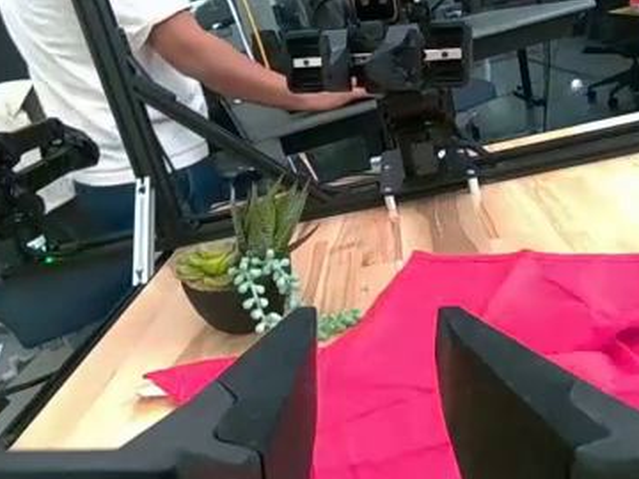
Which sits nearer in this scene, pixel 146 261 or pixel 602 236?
pixel 602 236

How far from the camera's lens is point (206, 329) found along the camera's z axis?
0.55 metres

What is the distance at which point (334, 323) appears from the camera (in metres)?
0.49

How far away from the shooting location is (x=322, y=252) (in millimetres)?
658

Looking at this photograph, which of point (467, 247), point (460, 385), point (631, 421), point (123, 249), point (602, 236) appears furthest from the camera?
point (123, 249)

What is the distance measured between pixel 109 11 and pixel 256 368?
0.74 m

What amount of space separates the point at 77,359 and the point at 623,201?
57.3cm

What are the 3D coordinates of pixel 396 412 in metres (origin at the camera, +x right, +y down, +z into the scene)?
(0.047, 0.105, 0.349)

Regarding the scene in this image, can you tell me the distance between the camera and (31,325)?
1562 mm

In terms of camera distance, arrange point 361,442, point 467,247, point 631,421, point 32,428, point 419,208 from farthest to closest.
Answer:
1. point 419,208
2. point 467,247
3. point 32,428
4. point 361,442
5. point 631,421

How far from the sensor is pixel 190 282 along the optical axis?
503 millimetres

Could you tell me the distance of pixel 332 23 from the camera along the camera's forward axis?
590 mm

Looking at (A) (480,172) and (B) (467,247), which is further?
(A) (480,172)

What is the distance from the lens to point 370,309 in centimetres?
49.5

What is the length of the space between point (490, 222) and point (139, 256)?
43.3 cm

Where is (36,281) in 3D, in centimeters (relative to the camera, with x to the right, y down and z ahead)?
(-43.0, 6.3, 87.5)

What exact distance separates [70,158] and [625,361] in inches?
29.70

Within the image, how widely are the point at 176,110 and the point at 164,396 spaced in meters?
0.40

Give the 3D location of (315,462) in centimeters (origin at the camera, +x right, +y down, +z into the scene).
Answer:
(-0.2, 12.7, 32.8)

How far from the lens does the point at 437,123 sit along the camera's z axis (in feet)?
2.40

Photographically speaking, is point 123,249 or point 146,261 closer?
point 146,261

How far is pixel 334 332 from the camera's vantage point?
18.96 inches

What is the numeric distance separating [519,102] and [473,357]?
147.81 inches
